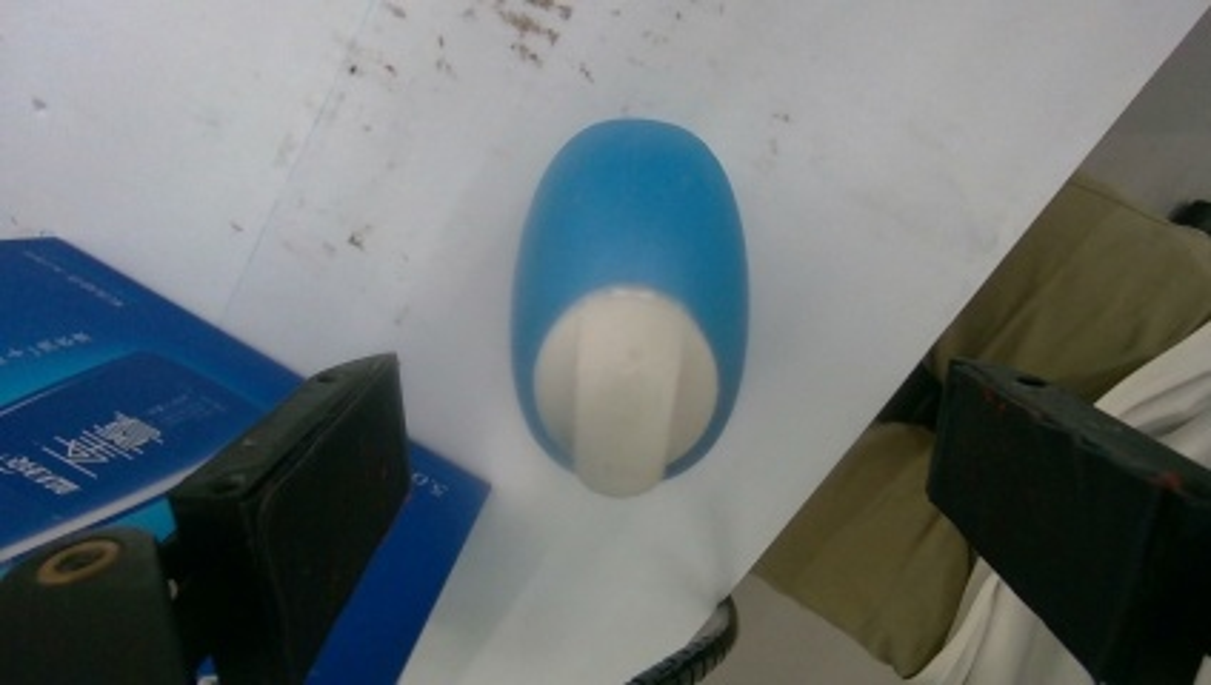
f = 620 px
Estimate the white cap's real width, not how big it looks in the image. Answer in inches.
1.2 inches

